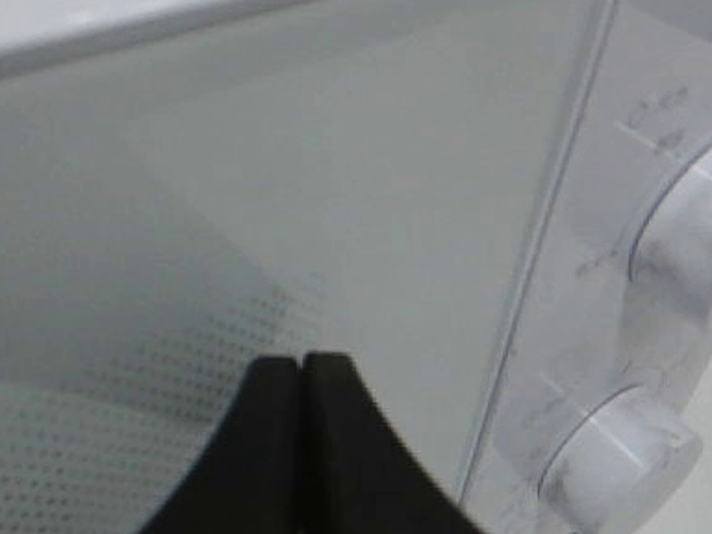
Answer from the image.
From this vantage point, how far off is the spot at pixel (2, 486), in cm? around 10.6 cm
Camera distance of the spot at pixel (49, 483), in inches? around 4.4 in
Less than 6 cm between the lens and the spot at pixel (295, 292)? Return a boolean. false
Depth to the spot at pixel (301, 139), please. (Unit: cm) around 10.7 cm
